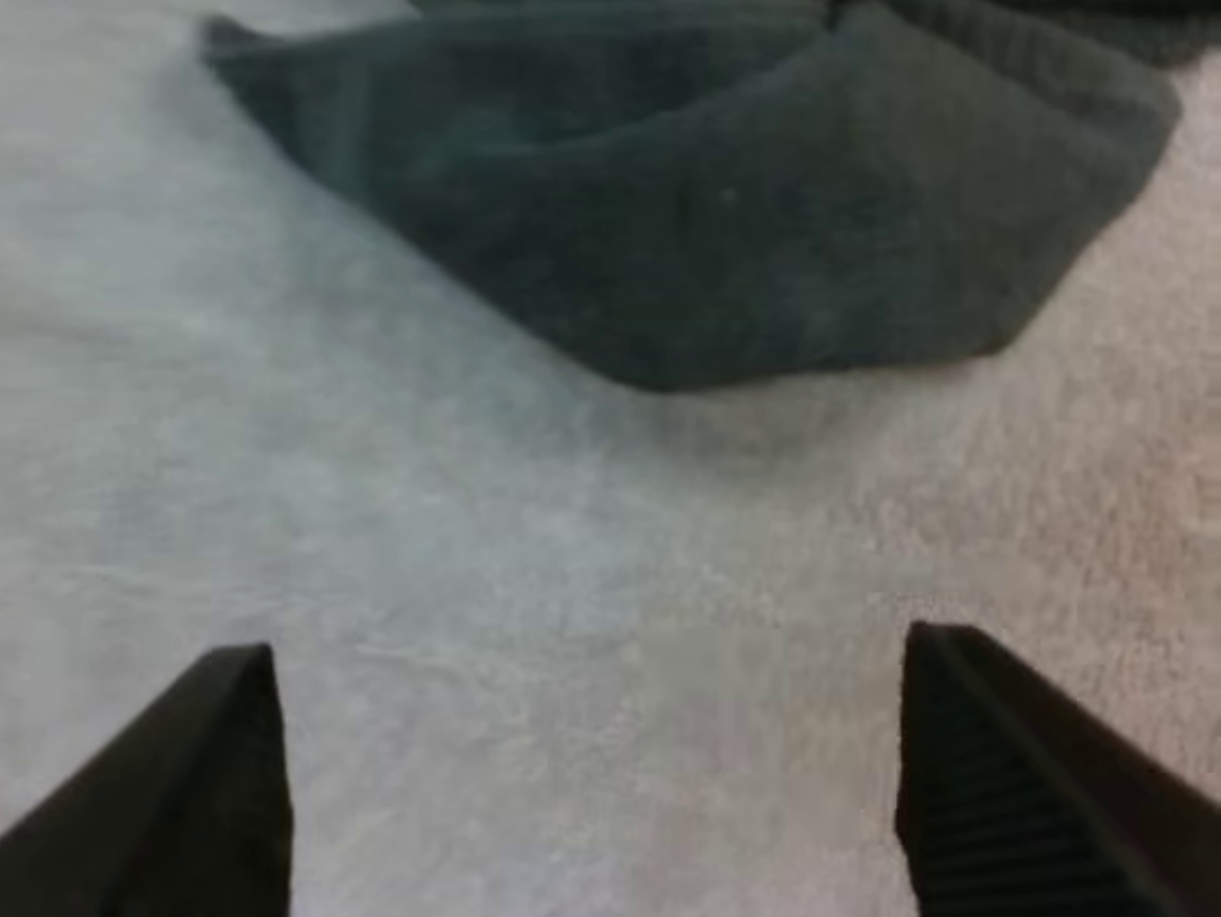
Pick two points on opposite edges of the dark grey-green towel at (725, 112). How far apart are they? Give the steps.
True span ~ 24.0 cm
Endpoints: (248, 112), (1177, 112)
Span in the image = 1177 - 248 = 929 px
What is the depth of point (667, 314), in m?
0.332
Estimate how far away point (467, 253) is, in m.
0.344
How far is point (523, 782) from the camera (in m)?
0.334
